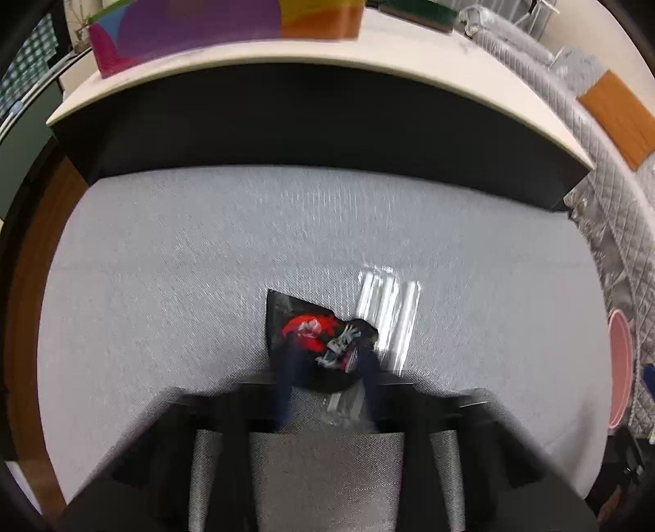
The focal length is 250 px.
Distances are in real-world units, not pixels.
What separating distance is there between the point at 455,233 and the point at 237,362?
187 mm

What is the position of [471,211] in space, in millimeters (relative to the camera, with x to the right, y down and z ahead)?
(131, -51, 201)

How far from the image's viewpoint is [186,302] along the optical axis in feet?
0.471

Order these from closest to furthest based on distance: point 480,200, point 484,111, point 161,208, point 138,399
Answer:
point 138,399
point 484,111
point 161,208
point 480,200

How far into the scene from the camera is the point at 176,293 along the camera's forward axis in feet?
0.475

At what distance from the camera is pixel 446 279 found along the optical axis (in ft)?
0.562

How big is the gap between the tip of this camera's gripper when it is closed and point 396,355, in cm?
5.0

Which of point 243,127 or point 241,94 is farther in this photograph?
point 243,127

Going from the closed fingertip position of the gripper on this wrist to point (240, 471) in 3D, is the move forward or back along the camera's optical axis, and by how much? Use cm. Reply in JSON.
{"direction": "back", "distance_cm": 8.6}

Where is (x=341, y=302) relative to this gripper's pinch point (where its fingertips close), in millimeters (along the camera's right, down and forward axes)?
(8, -13, 25)

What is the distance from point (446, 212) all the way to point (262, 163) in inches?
6.32

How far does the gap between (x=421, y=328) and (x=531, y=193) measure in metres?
0.215

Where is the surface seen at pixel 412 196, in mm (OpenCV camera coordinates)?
(70, -58, 196)

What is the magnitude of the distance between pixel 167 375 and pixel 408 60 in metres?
0.268

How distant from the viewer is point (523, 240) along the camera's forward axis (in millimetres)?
200

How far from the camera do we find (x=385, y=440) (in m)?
0.126

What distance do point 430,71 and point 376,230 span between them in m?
0.128

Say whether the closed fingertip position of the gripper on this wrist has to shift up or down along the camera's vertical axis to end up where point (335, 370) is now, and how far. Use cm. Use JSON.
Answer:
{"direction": "down", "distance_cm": 1.9}

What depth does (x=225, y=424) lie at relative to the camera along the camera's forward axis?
0.061m

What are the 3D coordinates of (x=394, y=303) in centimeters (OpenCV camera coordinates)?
(4.3, 2.4, 15.9)

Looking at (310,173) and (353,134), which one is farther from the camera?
(310,173)

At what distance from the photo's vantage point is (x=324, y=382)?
125mm

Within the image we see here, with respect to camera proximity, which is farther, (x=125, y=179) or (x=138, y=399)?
(x=125, y=179)

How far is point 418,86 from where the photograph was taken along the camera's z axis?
0.417 ft

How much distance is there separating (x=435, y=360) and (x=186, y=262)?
0.180 metres

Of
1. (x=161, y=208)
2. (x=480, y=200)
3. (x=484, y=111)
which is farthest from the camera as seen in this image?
(x=480, y=200)

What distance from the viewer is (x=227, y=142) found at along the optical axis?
17.0cm
